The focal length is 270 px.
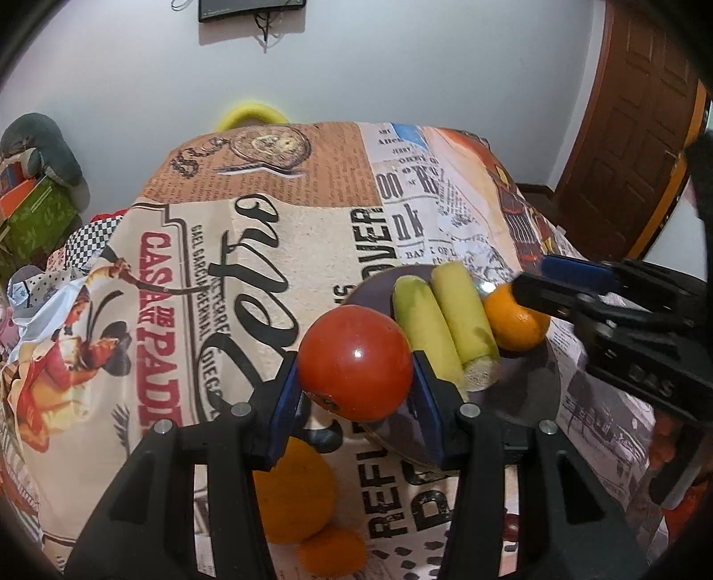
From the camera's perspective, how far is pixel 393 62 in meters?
0.864

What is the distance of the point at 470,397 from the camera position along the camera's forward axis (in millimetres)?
177

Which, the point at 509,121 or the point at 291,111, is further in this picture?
the point at 509,121

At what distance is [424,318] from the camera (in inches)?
7.35

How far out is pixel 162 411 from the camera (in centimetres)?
14.6

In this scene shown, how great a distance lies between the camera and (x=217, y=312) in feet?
0.653

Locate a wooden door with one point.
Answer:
(633, 125)

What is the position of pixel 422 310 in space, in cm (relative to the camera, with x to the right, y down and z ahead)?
(4.7, 1.6, 19.3)

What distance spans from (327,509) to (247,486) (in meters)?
0.088

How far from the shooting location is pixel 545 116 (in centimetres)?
119.0

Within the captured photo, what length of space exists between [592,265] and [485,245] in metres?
0.178

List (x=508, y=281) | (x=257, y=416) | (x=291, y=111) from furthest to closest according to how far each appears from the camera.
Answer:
(x=291, y=111) > (x=508, y=281) > (x=257, y=416)

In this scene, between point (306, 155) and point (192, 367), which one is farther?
point (306, 155)

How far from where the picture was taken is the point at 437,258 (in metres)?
0.280

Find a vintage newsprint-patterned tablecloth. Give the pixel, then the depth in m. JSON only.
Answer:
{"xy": [276, 232], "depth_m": 0.270}

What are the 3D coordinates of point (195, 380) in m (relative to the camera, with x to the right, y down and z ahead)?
(-0.119, 0.069, 0.168)

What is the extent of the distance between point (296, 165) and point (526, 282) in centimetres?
33.4

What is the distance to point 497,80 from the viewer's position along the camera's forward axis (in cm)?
98.1

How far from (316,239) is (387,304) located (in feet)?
0.368
